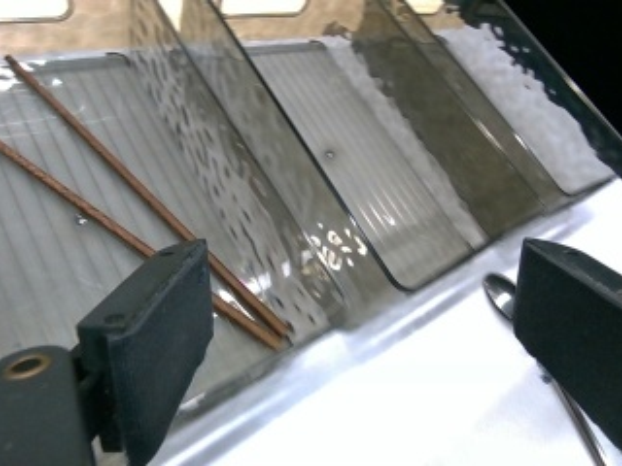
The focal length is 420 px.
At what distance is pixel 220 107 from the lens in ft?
0.748

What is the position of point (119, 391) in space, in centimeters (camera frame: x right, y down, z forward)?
(-2.9, 2.4, 6.5)

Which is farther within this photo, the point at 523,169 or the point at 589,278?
the point at 523,169

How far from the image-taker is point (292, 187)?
25.5 cm

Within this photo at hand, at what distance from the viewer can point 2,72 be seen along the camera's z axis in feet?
0.908

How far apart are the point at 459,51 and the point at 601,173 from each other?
0.217 m

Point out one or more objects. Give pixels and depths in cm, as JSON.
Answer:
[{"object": "chopsticks", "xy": [100, 218], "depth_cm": 24.4}]

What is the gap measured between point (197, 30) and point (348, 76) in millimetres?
165

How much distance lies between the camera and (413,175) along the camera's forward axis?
0.367 m

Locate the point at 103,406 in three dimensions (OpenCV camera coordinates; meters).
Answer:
(-0.032, 0.027, 0.066)

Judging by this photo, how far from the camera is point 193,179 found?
0.286m

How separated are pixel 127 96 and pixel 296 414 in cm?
24.1

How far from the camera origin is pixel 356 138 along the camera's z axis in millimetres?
365

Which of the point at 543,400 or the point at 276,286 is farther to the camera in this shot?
the point at 543,400

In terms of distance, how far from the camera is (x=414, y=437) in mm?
253

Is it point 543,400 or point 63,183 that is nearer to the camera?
point 63,183

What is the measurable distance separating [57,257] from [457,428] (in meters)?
0.258

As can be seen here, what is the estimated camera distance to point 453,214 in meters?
0.353
